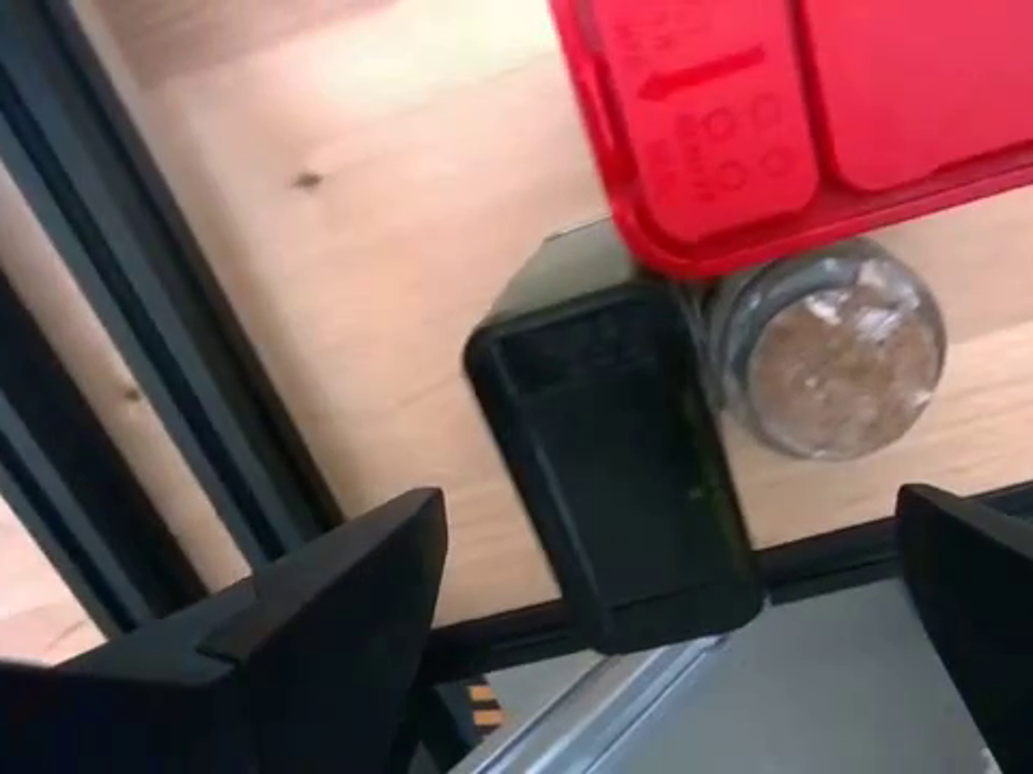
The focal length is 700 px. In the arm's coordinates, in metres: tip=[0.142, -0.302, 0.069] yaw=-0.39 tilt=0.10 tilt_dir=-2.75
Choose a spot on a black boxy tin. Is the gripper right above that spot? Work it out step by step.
Black boxy tin: at (612, 463)
Going straight down, the gripper lands at: (664, 515)
Offset right in the image ≈ -0.009 m
Offset up in the image ≈ 0.008 m
Image right, in the arm's axes = (cos(yaw), sin(yaw)) = (cos(-0.39), sin(-0.39)) = (0.925, -0.380)
Image up, in the arm's axes = (-sin(yaw), cos(yaw)) = (0.380, 0.925)
Move = offset right × image right + offset up × image up = -0.009 × (0.925, -0.380) + 0.008 × (0.380, 0.925) = (-0.005, 0.011) m
New position = tip + move = (0.142, -0.302) + (-0.005, 0.011) = (0.137, -0.291) m
Distance to move = √((-0.005)² + 0.011²) = 0.012 m
Lined up (within 0.02 m)? 0.012 < 0.02, so yes
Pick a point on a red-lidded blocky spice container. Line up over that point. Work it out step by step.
Red-lidded blocky spice container: at (864, 108)
Going straight down, the gripper lands at: (664, 515)
Offset right in the image ≈ 0.021 m
Offset up in the image ≈ 0.059 m
Image right, in the arm's axes = (cos(yaw), sin(yaw)) = (cos(-0.39), sin(-0.39)) = (0.925, -0.380)
Image up, in the arm's axes = (-sin(yaw), cos(yaw)) = (0.380, 0.925)
Move = offset right × image right + offset up × image up = 0.021 × (0.925, -0.380) + 0.059 × (0.380, 0.925) = (0.042, 0.047) m
New position = tip + move = (0.142, -0.302) + (0.042, 0.047) = (0.184, -0.255) m
Distance to move = √(0.042² + 0.047²) = 0.063 m
Lined up before the move (within 0.02 m)? 0.063 ≥ 0.02, so no
